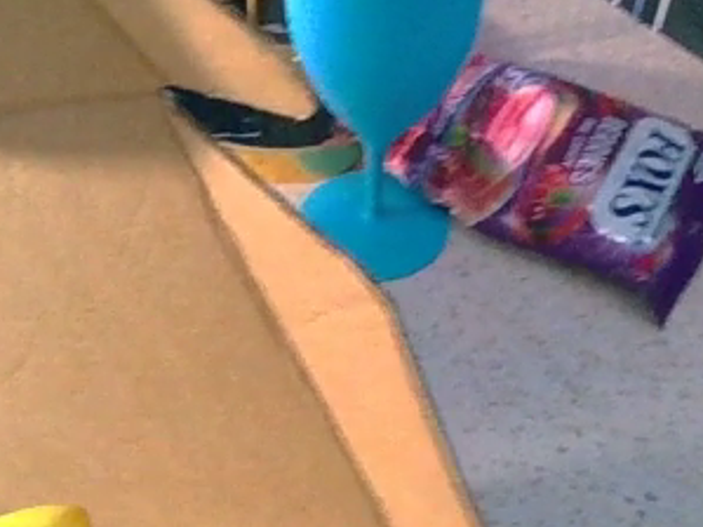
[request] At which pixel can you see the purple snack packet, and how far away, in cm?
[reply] (572, 179), 43 centimetres
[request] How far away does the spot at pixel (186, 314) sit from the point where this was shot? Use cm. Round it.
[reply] 17
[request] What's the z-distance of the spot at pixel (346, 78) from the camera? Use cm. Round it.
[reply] 36
